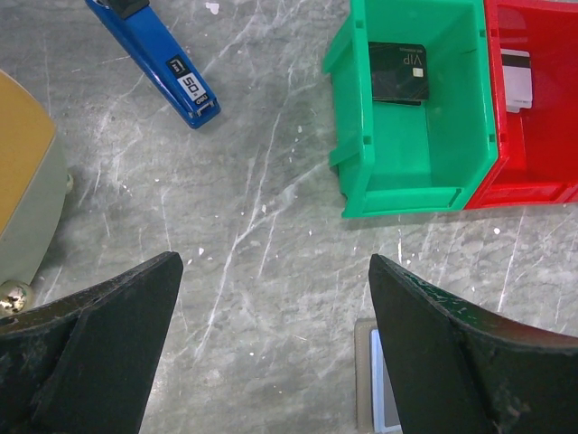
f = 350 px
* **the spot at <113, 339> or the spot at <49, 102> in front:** the spot at <113, 339>
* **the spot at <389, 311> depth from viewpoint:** 12.5 cm
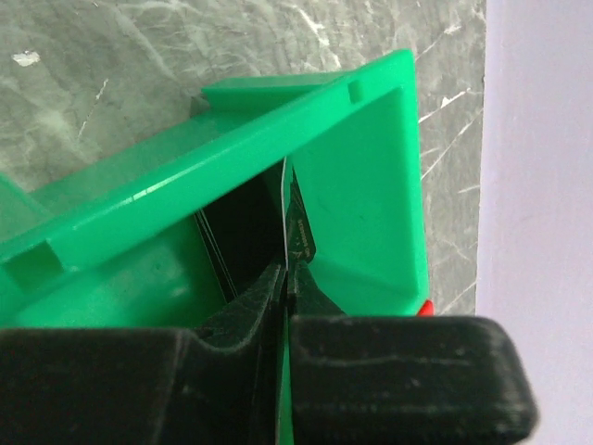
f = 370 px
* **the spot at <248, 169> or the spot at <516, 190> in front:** the spot at <248, 169>
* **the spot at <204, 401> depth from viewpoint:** 4.3 cm
